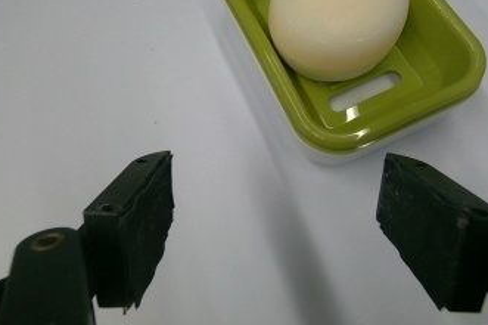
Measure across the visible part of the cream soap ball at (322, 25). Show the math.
True span ≈ 6.1 cm
Edge pixels: (269, 25), (403, 25)
Span in the image = 403 − 269 = 134 px
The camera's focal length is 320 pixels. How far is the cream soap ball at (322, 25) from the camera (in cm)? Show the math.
Distance from the camera = focal length × true span / span in the image = 320 × 6.1 / 134 = 14.6 cm
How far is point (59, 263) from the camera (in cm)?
5.8
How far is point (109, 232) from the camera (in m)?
0.064
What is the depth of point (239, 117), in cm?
18.4
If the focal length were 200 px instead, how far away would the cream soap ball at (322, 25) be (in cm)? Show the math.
Distance from the camera = focal length × true span / span in the image = 200 × 6.1 / 134 = 9.1 cm
